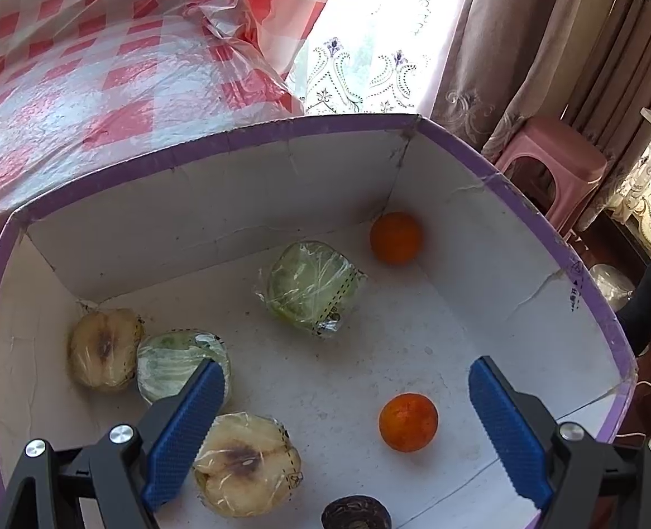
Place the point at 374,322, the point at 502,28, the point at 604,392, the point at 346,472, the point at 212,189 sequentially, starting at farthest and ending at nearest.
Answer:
the point at 502,28, the point at 374,322, the point at 212,189, the point at 346,472, the point at 604,392

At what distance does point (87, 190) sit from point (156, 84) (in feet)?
0.452

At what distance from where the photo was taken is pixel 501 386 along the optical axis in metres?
0.085

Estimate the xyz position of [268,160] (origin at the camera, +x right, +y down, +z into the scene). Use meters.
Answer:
(-0.039, -0.070, 0.224)

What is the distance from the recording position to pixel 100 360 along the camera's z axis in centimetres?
18.7

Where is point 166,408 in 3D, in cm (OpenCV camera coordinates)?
(-4.4, 3.9, 8.1)

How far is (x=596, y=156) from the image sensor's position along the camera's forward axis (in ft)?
2.541

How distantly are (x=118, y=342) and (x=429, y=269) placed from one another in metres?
0.248

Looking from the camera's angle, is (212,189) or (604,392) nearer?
(604,392)

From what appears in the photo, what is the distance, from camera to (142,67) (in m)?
0.271

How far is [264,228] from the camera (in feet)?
0.890

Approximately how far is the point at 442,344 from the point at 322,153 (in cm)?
17.0

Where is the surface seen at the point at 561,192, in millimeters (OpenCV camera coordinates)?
(665, -210, 796)

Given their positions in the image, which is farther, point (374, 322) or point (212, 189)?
point (374, 322)

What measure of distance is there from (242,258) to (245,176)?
0.081 m

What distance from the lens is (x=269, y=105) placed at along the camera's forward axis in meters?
0.224

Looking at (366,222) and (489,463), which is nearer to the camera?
(489,463)

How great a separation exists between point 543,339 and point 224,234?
0.244 meters

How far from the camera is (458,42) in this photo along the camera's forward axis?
0.776m

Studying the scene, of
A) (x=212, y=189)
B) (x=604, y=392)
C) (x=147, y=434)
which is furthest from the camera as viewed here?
(x=212, y=189)

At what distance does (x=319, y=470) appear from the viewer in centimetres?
19.1

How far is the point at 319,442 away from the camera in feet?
0.664

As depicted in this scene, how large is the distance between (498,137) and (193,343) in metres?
1.012
